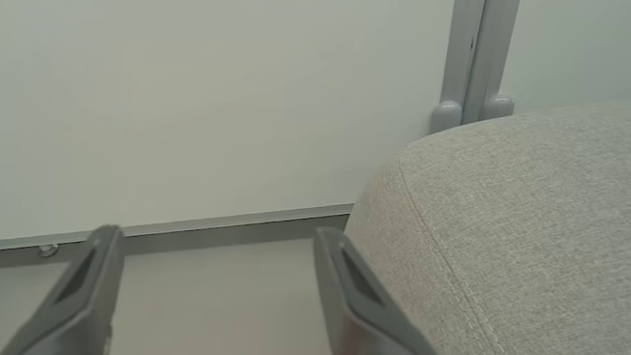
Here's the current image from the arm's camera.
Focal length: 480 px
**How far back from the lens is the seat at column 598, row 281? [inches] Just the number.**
10.8

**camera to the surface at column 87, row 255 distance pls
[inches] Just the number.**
3.5

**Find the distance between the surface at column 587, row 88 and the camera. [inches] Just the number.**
29.2

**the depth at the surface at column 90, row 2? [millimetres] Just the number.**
546

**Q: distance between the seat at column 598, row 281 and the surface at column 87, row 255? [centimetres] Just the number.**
26.6

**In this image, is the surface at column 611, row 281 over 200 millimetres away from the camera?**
Yes.

